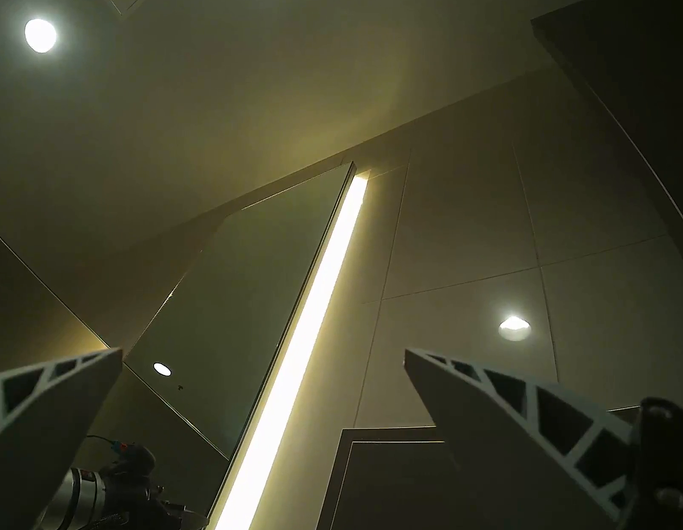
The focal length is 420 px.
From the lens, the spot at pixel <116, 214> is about 2.3 m away.
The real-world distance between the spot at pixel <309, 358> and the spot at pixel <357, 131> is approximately 1.1 m.
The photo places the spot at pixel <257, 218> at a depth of 1.5 m.
